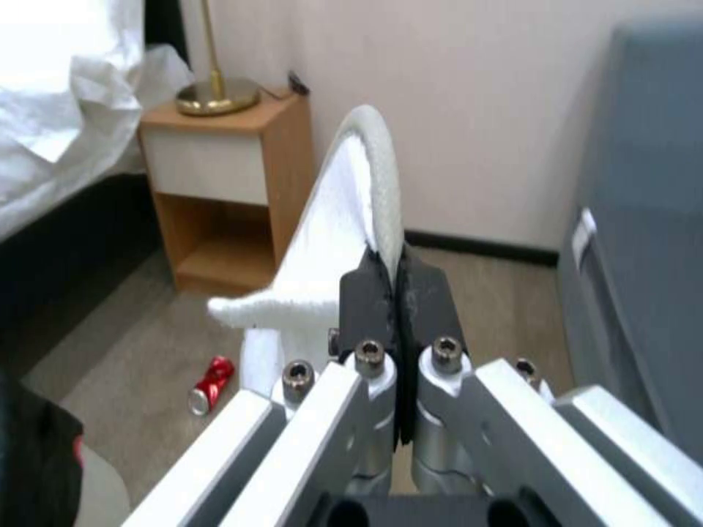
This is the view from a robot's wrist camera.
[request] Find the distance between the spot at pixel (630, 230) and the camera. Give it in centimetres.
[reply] 76.8 centimetres
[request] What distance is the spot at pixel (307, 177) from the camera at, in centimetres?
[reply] 116.5 centimetres
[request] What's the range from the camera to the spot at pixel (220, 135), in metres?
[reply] 0.882 metres
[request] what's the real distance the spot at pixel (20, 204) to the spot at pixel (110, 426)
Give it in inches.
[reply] 16.2 inches
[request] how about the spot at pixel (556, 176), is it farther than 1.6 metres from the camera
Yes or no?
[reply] no
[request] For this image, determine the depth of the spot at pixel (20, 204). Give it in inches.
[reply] 28.6 inches
